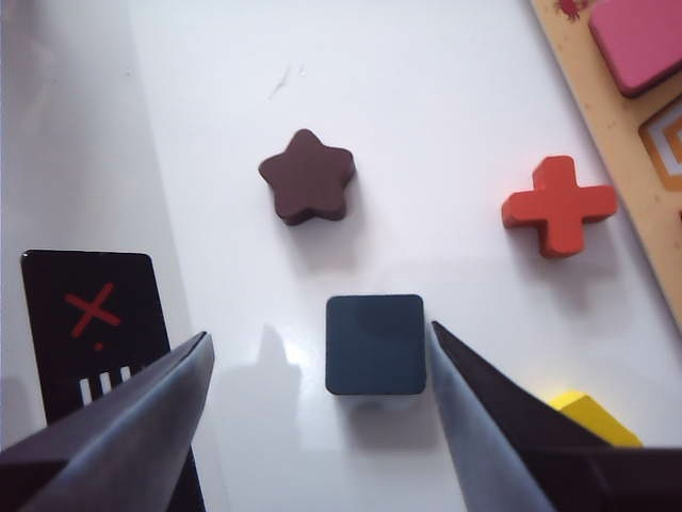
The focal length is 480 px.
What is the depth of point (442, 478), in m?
0.159
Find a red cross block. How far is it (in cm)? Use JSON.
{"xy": [559, 206], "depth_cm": 15.7}
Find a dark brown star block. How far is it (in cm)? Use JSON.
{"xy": [307, 175], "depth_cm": 16.6}
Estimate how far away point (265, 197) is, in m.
0.179
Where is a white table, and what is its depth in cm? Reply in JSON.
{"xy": [426, 129], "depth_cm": 17.6}
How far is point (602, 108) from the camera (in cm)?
16.3
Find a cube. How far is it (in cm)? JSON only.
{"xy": [376, 342], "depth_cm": 15.5}
